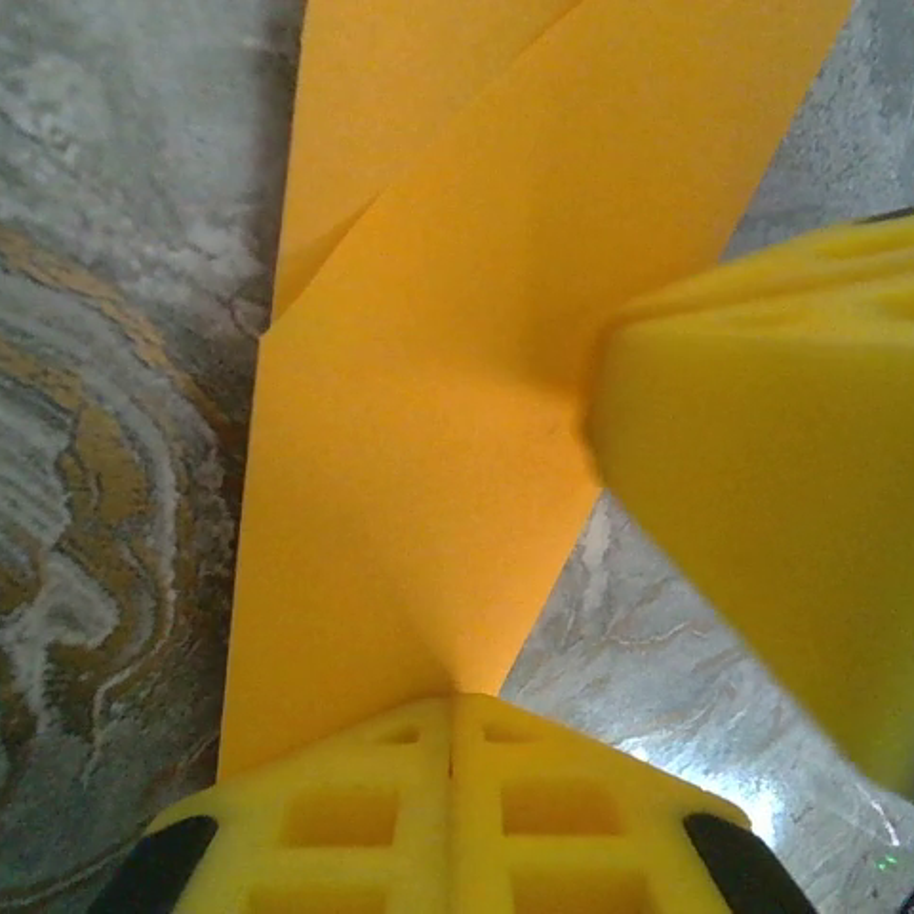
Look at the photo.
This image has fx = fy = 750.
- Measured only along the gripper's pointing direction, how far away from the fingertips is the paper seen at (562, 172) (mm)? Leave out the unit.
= 12
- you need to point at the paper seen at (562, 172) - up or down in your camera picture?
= up
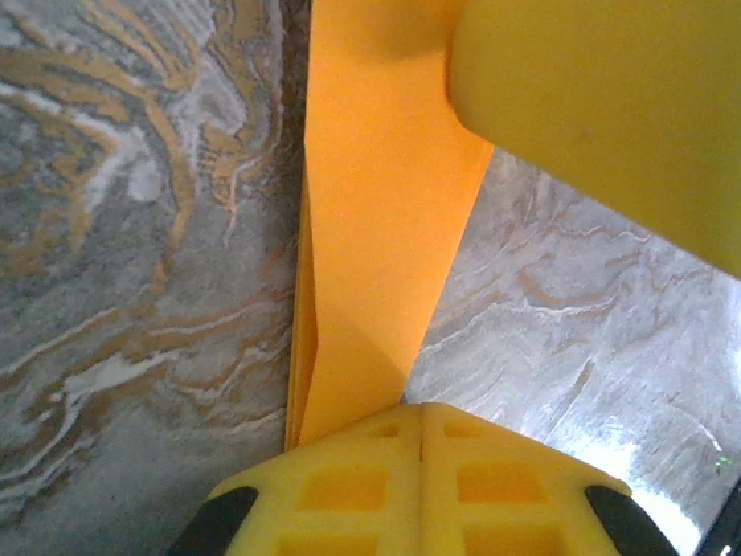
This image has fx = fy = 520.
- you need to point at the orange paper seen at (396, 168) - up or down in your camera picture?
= up
